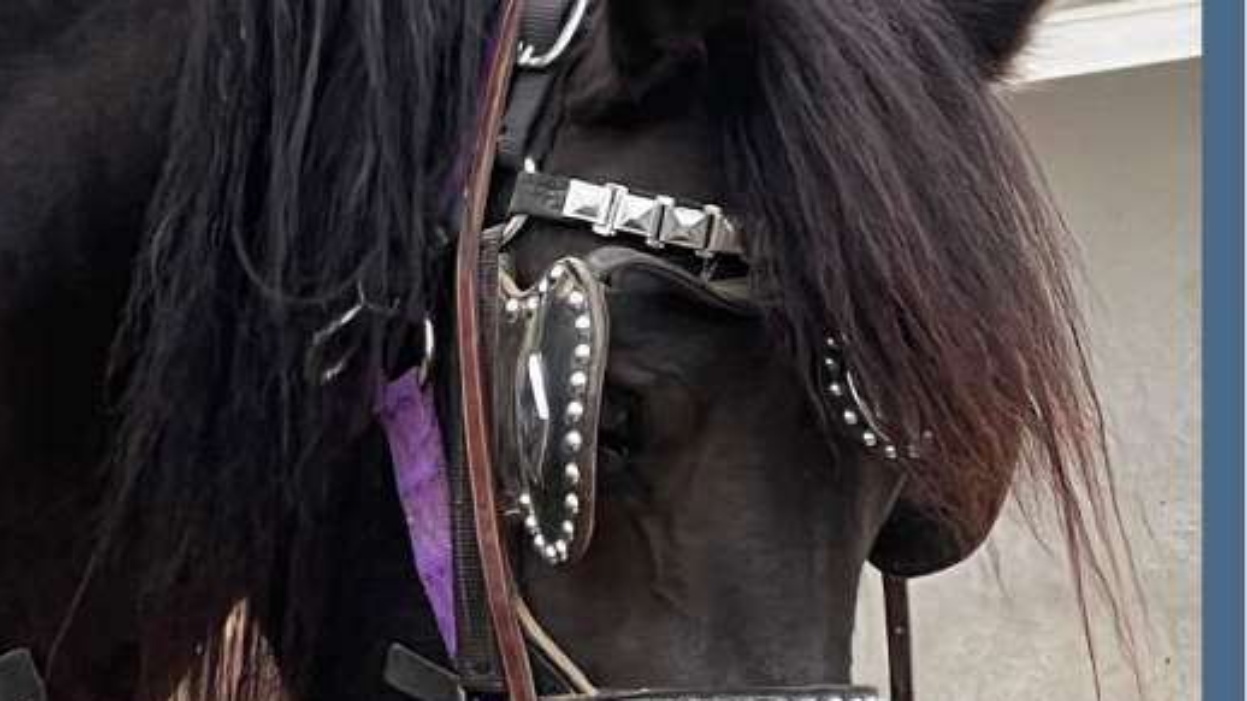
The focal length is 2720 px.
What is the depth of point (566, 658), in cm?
147.2
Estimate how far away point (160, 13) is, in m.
1.54
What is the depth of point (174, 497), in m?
1.54
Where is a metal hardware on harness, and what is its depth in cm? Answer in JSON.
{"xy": [651, 218], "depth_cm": 144.9}
